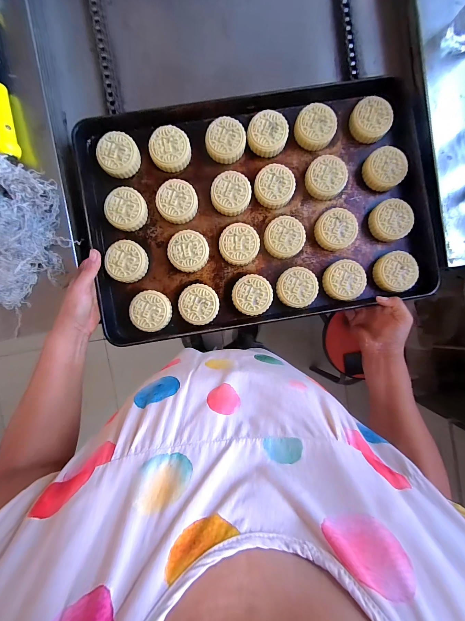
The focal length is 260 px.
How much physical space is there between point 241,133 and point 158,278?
0.970 feet

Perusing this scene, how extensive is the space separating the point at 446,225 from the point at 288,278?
0.972 ft

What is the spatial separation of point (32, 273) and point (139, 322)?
7.79 inches

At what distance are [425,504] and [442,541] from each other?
2.9 cm

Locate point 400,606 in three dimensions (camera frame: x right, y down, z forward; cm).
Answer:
(9.3, 16.2, 14.4)

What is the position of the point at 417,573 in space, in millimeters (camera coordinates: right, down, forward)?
(111, 158, 157)

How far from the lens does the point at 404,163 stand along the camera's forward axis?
0.461m

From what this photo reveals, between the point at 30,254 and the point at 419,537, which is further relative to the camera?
the point at 30,254

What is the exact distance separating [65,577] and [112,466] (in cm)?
6.2

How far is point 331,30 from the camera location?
49.1 centimetres

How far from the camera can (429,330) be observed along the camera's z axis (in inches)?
42.71

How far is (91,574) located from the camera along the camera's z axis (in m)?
0.149

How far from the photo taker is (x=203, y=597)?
143 mm

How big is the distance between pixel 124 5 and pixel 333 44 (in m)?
0.400

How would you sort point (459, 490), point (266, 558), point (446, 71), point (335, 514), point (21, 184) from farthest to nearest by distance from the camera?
1. point (459, 490)
2. point (446, 71)
3. point (21, 184)
4. point (335, 514)
5. point (266, 558)

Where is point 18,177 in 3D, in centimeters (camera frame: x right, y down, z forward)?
(-33.1, -20.6, 40.5)

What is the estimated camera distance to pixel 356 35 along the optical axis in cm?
48.9

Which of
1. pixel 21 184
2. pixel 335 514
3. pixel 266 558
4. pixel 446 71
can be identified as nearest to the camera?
pixel 266 558

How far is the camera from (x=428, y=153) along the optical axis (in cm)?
46.4

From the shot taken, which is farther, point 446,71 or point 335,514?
point 446,71

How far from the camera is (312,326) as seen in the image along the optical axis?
1.383m

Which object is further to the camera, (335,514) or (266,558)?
(335,514)

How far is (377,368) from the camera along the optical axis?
16.91 inches
